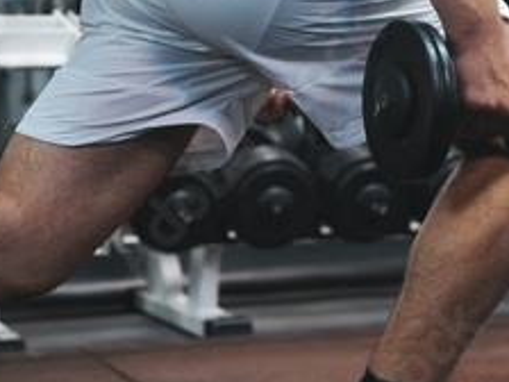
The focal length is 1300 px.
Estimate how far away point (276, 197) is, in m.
2.93
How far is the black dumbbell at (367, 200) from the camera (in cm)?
303.5
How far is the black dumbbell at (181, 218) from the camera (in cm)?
287.5
